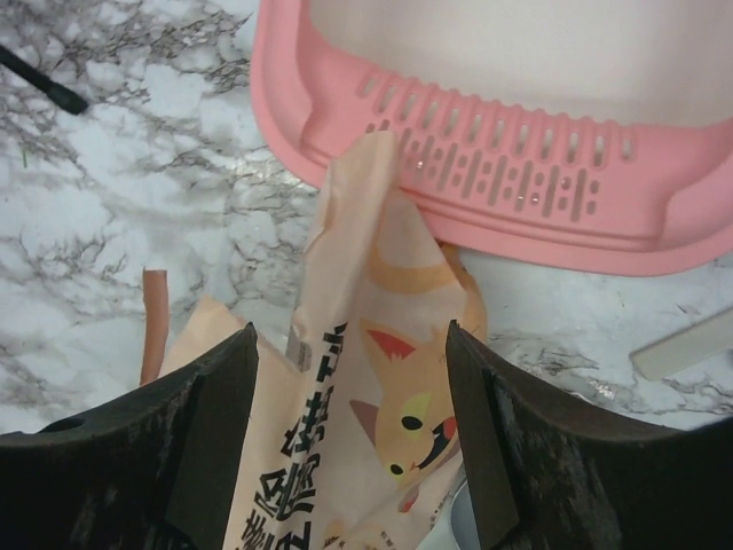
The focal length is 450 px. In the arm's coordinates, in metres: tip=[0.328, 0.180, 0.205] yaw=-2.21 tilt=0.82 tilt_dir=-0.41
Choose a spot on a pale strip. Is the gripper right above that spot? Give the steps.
Pale strip: at (687, 345)
Going straight down, the gripper lands at: (396, 304)
Gap right in the image ≈ 0.173 m
Gap up in the image ≈ -0.038 m
Image right, in the arm's axes = (cos(yaw), sin(yaw)) = (cos(-2.21), sin(-2.21)) = (-0.597, -0.803)
Image up, in the arm's axes = (-sin(yaw), cos(yaw)) = (0.803, -0.597)
Move = gap right · image right + gap up · image up = 0.173 · (-0.597, -0.803) + (-0.038) · (0.803, -0.597) = (-0.134, -0.116) m
Target = tip + move = (0.328, 0.180) + (-0.134, -0.116) = (0.194, 0.064) m
Length of the move = √((-0.134)² + (-0.116)²) = 0.177 m
Lined up (within 0.02 m)? 0.177 ≥ 0.02, so no
